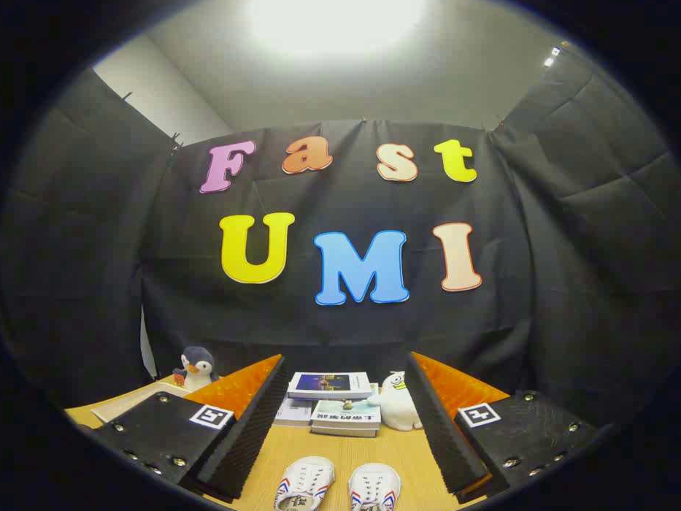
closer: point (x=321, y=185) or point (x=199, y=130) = Point (x=321, y=185)
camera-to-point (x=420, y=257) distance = 92.2 cm
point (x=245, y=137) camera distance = 110.9 cm
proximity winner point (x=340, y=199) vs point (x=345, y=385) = Point (x=345, y=385)
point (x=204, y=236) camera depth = 98.8 cm
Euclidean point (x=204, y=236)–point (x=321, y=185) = 60.2 cm
